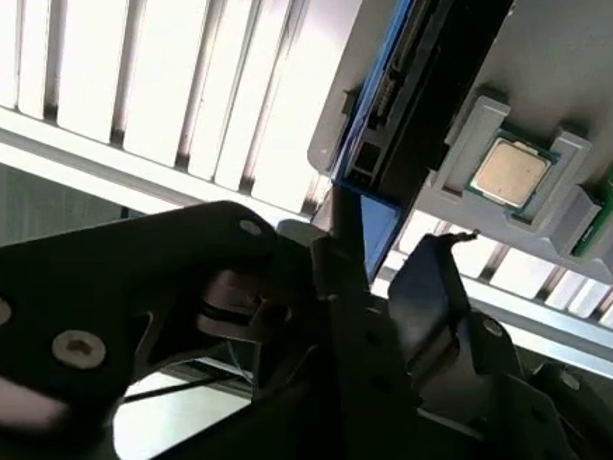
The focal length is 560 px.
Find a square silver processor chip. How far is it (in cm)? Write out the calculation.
Location: (514, 168)
Edge pixels: (494, 200), (526, 146)
Size in pixels = sqrt((526 - 494)**2 + (200 - 146)**2) = 63 px
Actual size ~ 3.2 cm
Distance from the camera = focal length * actual size / size in pixels = 560 * 3.2 / 63 = 28.4 cm
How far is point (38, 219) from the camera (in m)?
1.320
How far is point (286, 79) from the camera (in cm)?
29.6
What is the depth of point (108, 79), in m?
0.304
